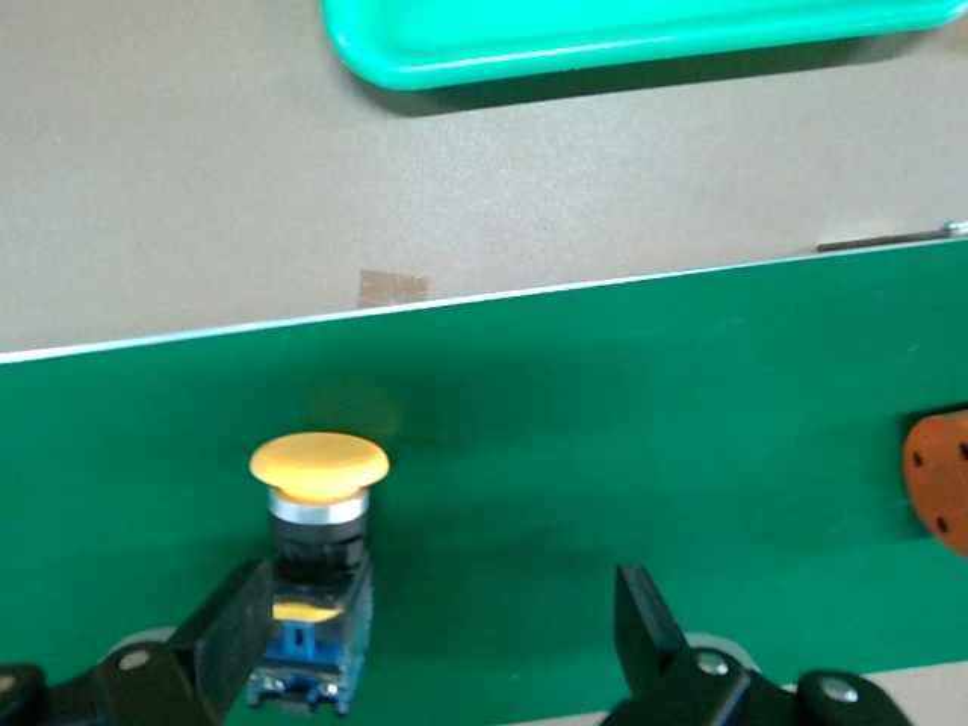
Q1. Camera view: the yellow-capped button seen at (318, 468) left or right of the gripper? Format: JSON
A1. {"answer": "left"}

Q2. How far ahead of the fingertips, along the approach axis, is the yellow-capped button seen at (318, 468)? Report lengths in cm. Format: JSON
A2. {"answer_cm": 1.1}

